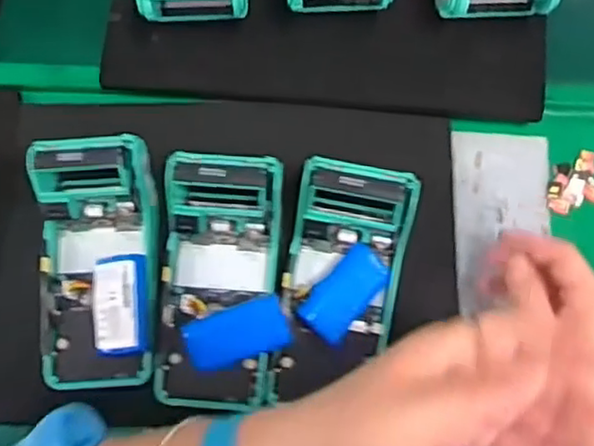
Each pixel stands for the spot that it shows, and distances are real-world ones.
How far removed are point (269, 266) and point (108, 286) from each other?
110 millimetres

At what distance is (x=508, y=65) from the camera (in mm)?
507

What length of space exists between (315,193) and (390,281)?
0.268 ft

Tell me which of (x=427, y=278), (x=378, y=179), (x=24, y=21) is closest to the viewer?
(x=378, y=179)

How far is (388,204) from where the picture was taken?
1.415ft

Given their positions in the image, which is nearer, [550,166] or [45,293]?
[45,293]

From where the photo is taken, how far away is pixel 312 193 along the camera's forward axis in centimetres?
43.9

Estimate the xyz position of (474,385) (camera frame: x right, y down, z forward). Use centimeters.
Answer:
(8.0, 7.3, 29.5)

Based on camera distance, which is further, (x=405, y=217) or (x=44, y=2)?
(x=44, y=2)

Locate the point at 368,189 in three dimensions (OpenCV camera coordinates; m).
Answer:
(0.047, -0.022, 0.431)

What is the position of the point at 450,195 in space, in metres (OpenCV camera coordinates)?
(0.116, -0.021, 0.498)

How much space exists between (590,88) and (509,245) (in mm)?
174

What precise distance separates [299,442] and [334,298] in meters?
0.161

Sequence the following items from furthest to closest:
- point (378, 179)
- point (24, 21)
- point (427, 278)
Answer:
point (24, 21), point (427, 278), point (378, 179)

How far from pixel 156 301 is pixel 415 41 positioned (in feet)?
0.931

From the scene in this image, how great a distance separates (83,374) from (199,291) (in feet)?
0.317

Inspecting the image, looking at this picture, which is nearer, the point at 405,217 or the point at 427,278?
the point at 405,217

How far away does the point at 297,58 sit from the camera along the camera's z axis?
0.528 metres

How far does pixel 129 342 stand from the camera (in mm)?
430

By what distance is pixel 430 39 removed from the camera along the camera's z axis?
518 mm

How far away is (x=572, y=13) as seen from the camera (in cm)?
53.5

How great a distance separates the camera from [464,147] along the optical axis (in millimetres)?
513

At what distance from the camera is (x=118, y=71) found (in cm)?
51.6
